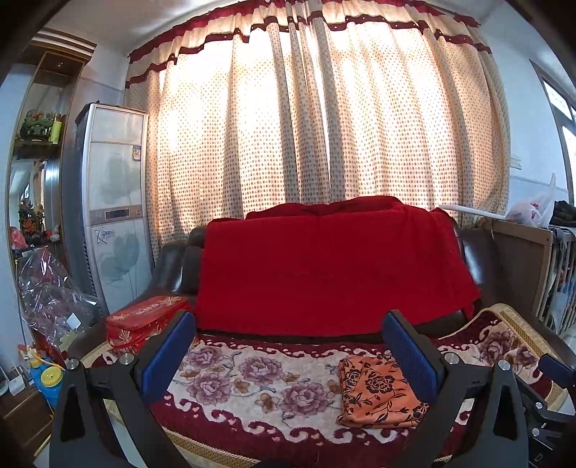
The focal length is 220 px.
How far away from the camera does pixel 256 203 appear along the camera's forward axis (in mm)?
1234

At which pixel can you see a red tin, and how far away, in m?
(146, 320), 0.586 m

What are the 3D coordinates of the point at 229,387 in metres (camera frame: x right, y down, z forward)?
(-0.170, 0.413, 0.534)

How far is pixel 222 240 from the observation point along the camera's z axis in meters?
1.065

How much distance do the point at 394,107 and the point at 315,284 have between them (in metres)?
1.075

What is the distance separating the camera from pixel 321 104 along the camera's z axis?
102.5 centimetres

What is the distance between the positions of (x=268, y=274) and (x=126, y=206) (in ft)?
3.431

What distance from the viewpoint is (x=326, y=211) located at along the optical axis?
3.514 feet

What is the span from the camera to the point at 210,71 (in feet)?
3.492

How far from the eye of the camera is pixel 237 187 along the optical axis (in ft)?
4.014

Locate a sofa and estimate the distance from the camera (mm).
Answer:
(173, 266), 1214 mm

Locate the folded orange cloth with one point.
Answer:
(378, 394)

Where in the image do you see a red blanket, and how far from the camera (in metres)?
(335, 270), 0.882 metres

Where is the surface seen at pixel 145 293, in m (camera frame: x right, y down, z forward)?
(-0.827, 0.272, 1.072)

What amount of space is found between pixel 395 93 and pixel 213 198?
1269 millimetres

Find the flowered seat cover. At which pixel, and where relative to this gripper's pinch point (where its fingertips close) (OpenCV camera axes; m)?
[252,374], offset (-0.110, 0.367, 0.472)

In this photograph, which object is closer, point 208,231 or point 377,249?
point 377,249

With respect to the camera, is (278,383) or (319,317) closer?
(278,383)

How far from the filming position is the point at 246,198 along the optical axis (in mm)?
1234

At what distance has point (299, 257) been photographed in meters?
0.941

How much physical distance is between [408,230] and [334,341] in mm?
552

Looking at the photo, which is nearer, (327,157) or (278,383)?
(278,383)

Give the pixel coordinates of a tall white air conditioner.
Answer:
[115, 202]
